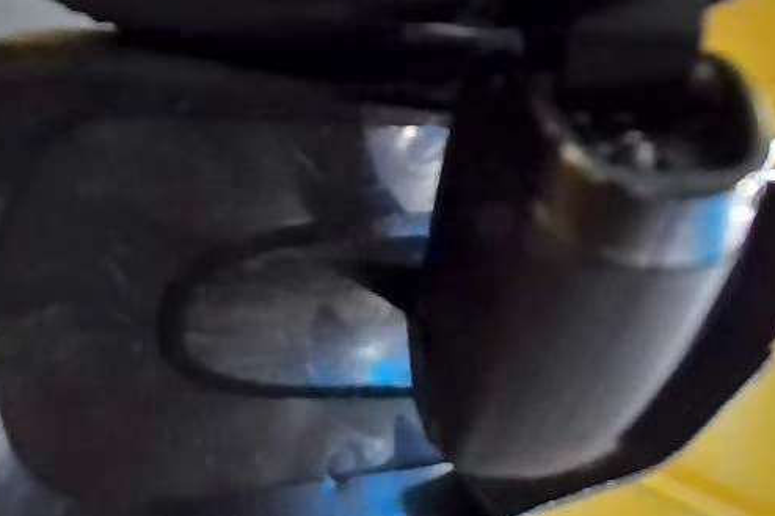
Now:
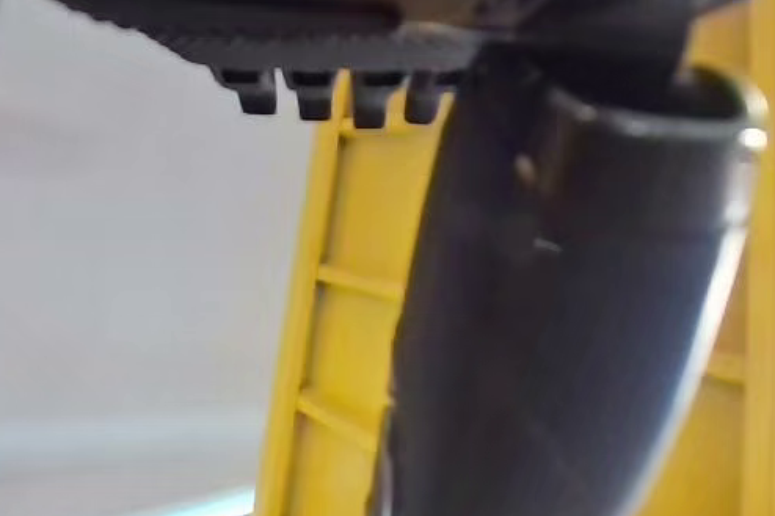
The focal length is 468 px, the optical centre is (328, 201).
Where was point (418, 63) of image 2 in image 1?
moved
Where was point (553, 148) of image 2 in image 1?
on the gripper
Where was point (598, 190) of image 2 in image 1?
on the gripper
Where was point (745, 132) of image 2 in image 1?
on the gripper
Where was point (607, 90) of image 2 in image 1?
on the gripper
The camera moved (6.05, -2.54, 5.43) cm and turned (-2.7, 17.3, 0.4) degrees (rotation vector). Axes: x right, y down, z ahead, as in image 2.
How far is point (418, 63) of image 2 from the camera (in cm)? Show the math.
Same point in image 1: it moved, so can't triangulate
Depth by eye ≈ 6.7 cm
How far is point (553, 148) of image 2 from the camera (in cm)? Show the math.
Same point in image 1: it moves with the camera, so can't triangulate
Depth by eye ≈ 4.9 cm
